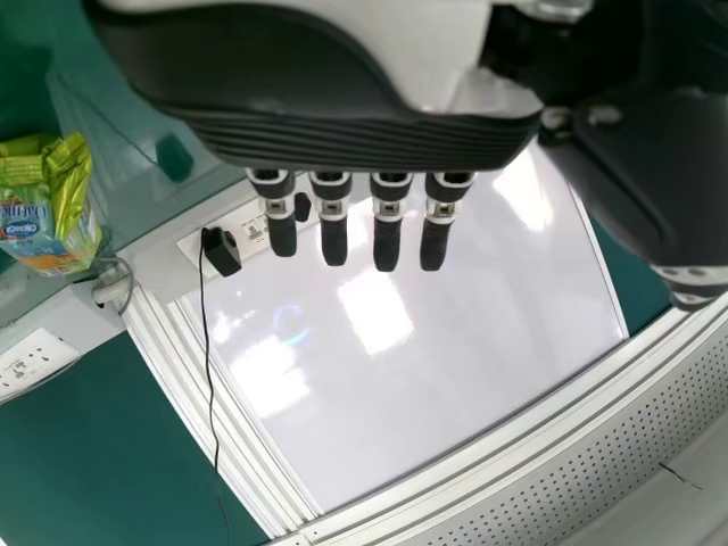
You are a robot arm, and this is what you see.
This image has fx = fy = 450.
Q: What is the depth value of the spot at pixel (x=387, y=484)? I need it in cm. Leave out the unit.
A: 64
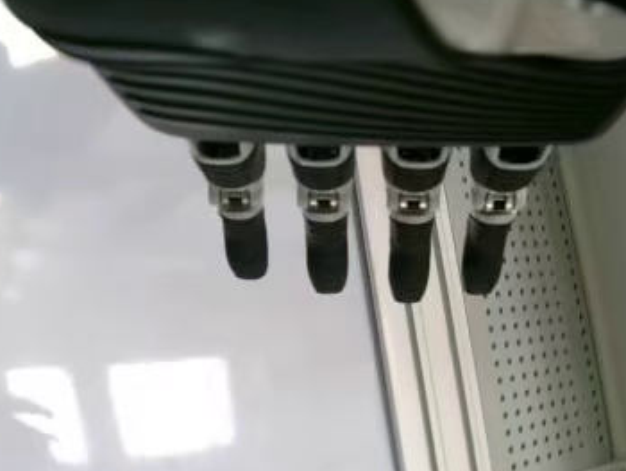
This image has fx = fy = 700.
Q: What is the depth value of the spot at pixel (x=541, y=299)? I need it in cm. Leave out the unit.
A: 81
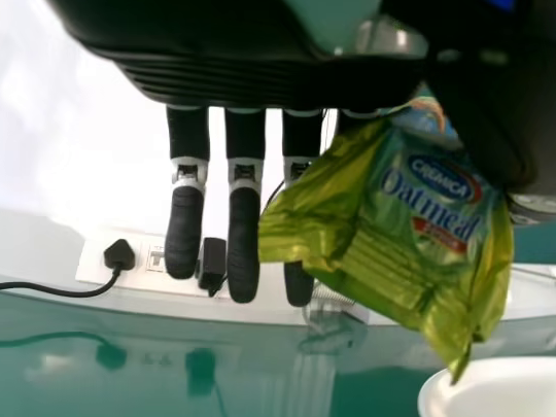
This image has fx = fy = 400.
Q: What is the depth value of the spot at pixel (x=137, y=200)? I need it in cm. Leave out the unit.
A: 49
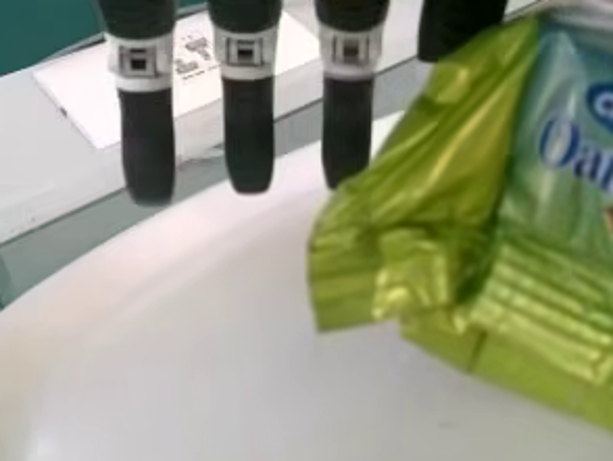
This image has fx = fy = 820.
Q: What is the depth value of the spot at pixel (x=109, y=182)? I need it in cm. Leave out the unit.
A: 39
